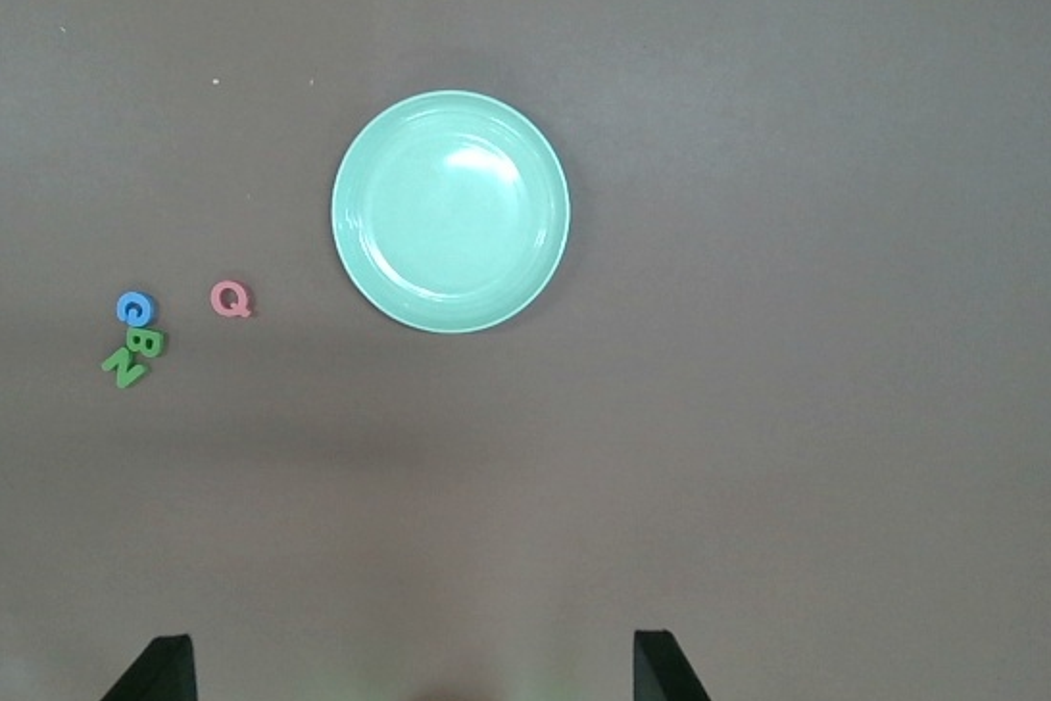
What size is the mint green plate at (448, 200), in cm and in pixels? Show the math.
Physical size ≈ 19.8 cm
Opposite edges: (450, 91), (450, 331)
Size in pixels = 331 − 91 = 240 px
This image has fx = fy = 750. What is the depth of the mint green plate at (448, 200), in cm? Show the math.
Distance from the camera = focal length × physical size ÷ size in pixels = 750 × 19.8 ÷ 240 = 61.9 cm
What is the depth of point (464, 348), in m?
0.668
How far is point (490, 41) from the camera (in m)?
0.610
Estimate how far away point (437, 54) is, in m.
0.614
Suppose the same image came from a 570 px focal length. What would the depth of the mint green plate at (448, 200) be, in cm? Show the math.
Distance from the camera = focal length × physical size ÷ size in pixels = 570 × 19.8 ÷ 240 = 47.0 cm
